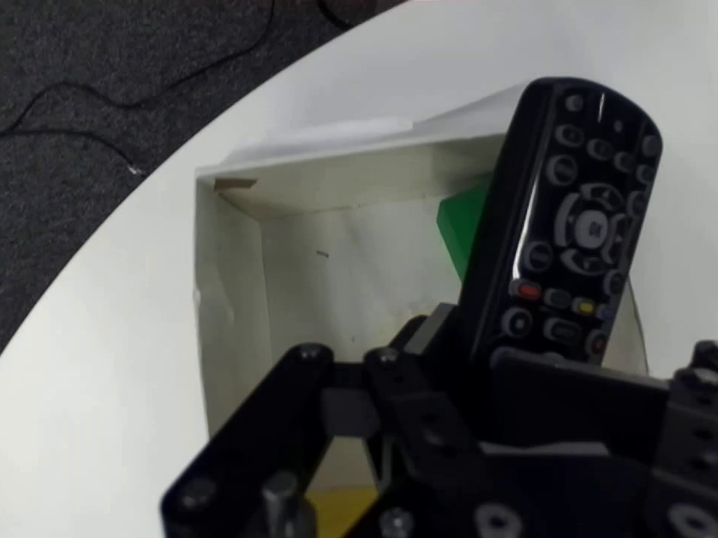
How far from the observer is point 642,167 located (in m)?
0.159

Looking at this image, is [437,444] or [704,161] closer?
[437,444]

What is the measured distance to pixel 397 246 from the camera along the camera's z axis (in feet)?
1.049

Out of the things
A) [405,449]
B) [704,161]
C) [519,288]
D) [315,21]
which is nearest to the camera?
[405,449]

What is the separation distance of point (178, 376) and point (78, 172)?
1.024 meters

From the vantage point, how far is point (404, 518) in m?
0.077

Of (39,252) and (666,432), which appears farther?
(39,252)

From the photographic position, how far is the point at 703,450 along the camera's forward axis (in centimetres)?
8.6

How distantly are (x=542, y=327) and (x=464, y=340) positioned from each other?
23mm

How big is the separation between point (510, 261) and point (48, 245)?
4.091 feet

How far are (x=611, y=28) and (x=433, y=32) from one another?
11.1 cm

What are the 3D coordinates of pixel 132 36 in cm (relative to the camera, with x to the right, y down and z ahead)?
(-52.5, -53.9, 117.8)

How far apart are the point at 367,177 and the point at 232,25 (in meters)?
1.062

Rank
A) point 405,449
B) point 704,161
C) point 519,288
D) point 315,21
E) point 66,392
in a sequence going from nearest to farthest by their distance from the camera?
point 405,449, point 519,288, point 704,161, point 66,392, point 315,21

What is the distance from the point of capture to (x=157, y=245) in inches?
13.30

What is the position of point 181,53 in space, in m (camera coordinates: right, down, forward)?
(-0.405, -0.492, 1.161)

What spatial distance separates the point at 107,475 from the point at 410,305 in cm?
22.2

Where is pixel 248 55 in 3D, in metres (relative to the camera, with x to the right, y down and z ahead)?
(-0.247, -0.479, 1.144)

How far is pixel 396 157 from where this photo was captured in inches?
9.36

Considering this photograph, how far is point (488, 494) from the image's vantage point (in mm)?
76

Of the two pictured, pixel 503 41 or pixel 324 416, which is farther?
pixel 503 41

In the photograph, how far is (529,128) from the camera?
0.518ft

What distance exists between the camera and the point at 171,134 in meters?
1.145
